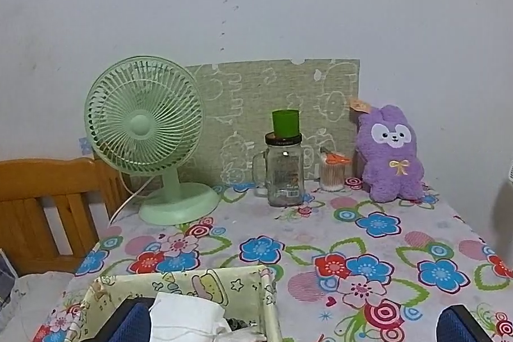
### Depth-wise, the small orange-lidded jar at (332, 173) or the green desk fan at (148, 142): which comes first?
The green desk fan is closest.

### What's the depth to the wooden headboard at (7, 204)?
Estimated at 74.6cm.

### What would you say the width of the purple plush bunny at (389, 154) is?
12.4cm wide.

